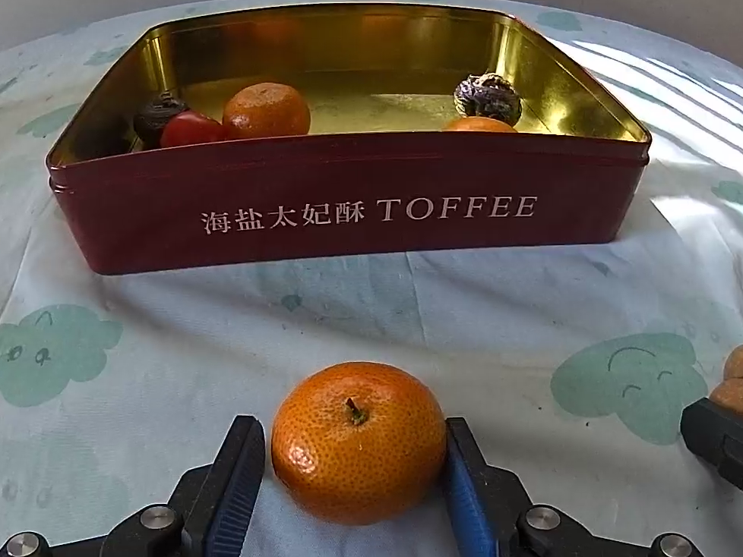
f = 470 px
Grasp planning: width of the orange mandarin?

1.6 inches

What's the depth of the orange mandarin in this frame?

3.8 inches

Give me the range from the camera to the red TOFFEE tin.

6.2 inches

